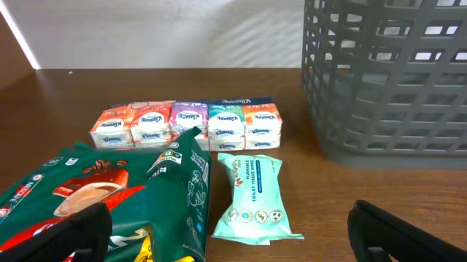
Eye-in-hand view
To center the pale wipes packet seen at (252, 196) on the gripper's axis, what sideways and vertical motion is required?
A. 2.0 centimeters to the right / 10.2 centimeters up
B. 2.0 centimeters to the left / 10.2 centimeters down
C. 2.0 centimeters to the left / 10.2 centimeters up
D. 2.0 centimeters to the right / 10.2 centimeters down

D

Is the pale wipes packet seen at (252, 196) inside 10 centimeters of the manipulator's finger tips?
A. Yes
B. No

B

